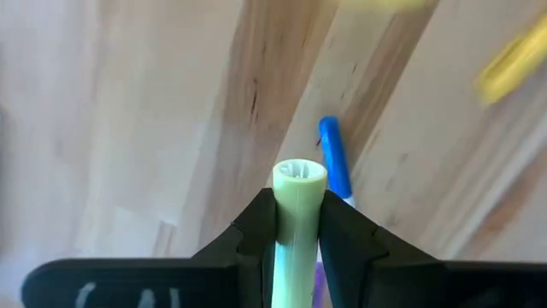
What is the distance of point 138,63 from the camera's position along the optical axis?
0.15 meters

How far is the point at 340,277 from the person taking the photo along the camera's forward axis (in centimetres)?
7.4

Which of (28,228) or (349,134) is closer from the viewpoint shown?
(349,134)

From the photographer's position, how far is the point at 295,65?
143 mm

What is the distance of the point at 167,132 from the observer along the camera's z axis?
0.525ft

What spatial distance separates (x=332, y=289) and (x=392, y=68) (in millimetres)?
112

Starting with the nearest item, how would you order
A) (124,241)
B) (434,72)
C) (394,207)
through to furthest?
(434,72), (394,207), (124,241)

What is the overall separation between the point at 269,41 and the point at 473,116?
115 mm

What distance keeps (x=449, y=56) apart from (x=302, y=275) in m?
0.13

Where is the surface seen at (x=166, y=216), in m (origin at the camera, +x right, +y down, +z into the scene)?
(-0.071, 0.039, 0.180)

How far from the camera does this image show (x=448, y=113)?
0.15m

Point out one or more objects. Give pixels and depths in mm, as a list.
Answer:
- light green marker (299, 183): 85 mm
- blue marker (335, 158): 150 mm

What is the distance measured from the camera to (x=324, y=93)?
0.483 ft

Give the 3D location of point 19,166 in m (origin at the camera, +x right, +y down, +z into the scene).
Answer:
(-0.163, 0.006, 0.175)

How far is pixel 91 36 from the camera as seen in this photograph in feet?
0.47

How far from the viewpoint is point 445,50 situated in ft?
0.45

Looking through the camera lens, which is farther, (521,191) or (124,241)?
(124,241)

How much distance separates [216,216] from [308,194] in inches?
4.20
